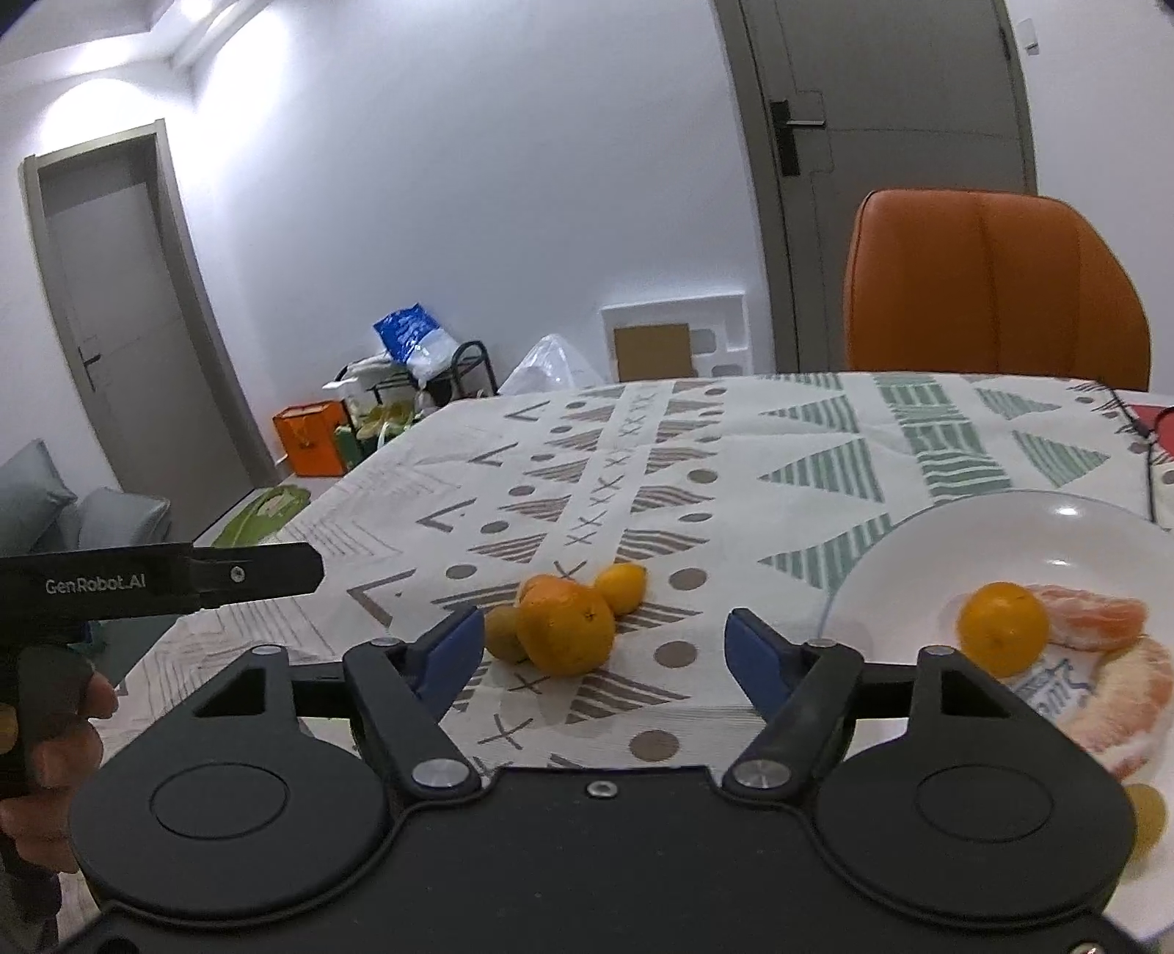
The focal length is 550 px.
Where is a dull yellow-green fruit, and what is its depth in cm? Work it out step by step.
Pixel: (503, 643)
Opposite edges: (496, 606), (508, 663)
Span in the image = √((508 − 496)² + (663 − 606)²) = 58 px
Real span ≈ 2.7 cm
Depth = focal length × real span ÷ span in the image = 550 × 2.7 ÷ 58 = 25.6 cm
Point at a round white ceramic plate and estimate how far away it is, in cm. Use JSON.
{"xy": [899, 601], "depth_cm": 19.1}
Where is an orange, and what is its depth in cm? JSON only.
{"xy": [1004, 627], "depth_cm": 15.4}
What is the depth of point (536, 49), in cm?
129.8
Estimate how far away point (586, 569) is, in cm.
28.4
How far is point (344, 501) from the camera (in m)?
0.429
